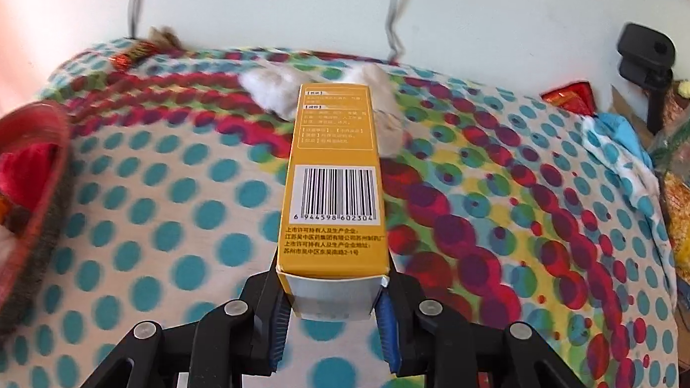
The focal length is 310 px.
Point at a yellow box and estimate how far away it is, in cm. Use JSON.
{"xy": [331, 246], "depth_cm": 7.9}
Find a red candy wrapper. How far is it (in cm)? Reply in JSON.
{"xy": [574, 98], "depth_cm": 28.9}
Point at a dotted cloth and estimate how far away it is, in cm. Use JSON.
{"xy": [511, 226], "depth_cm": 19.7}
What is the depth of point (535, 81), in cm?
30.8
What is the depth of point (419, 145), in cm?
25.0
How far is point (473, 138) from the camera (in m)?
0.259
